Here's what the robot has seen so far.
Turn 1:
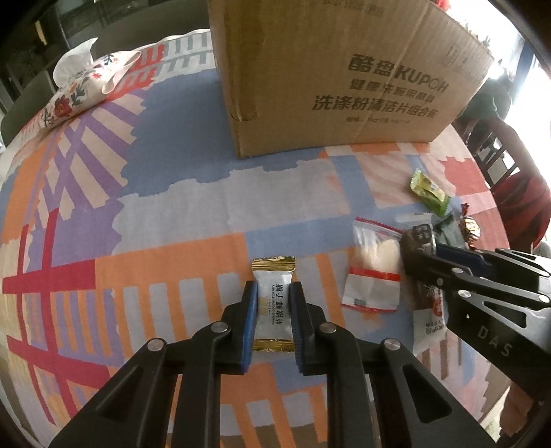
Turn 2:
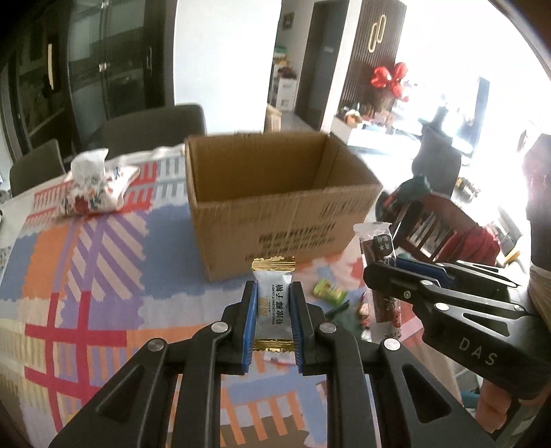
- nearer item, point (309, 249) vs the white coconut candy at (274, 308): The white coconut candy at (274, 308).
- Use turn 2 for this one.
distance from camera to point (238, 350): 0.071m.
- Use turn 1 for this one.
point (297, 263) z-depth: 0.134m.
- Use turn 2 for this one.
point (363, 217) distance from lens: 0.277m.
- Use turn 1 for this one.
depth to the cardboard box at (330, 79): 0.095m.
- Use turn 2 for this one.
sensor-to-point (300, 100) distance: 2.936m.
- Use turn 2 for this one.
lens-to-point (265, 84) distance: 1.093m.
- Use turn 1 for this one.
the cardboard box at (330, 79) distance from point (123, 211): 0.174m.
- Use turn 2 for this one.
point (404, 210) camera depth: 0.499m.
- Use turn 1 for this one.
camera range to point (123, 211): 0.139m.
